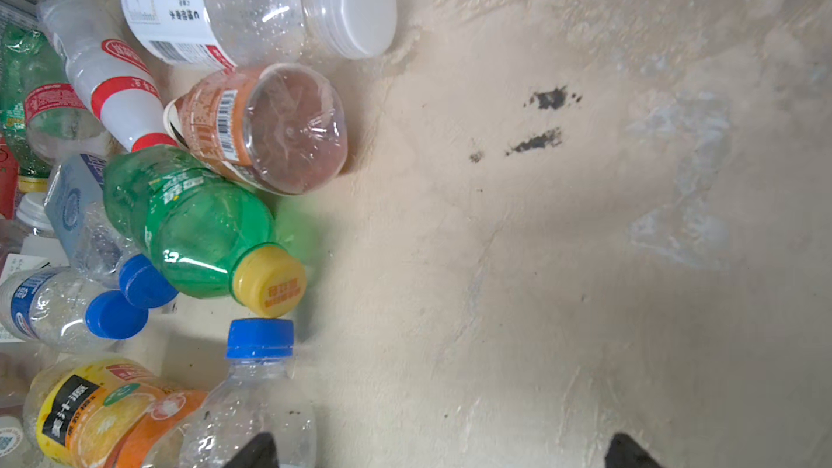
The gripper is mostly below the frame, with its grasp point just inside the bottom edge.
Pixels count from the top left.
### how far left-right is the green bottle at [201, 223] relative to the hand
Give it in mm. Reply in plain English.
My estimate is 122 mm to the left.

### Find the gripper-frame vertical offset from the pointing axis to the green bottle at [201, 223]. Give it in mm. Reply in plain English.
Target offset 7 mm up.

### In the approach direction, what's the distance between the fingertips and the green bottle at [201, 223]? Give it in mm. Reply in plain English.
117 mm forward.

